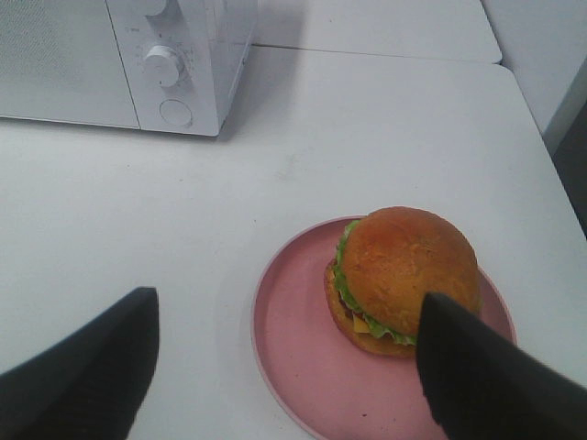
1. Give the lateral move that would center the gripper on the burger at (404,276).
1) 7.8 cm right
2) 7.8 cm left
1
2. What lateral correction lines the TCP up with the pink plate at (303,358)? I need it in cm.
1.1 cm right
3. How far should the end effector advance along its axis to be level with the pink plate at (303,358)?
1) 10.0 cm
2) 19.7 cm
2
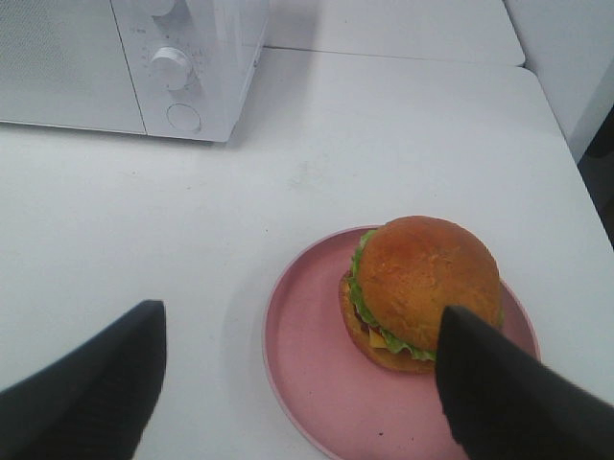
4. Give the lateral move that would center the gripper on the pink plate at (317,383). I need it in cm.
1.1 cm right
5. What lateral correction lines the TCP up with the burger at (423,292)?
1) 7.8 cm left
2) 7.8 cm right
2
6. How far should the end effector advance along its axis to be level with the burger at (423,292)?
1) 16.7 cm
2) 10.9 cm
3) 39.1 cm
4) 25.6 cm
1
